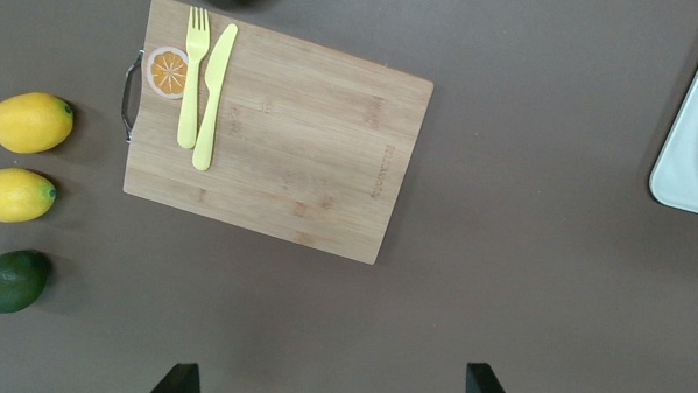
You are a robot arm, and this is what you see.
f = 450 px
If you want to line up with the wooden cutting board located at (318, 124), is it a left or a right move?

Left

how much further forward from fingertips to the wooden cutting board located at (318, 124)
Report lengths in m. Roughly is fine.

0.38 m

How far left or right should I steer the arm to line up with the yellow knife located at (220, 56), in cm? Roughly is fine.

Left 15 cm

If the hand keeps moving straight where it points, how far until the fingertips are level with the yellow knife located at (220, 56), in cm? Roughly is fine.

36 cm

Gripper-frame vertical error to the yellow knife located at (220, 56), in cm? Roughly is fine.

Up 20 cm

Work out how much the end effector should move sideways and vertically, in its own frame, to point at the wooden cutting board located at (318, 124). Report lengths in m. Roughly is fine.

Left 0.04 m, then up 0.12 m

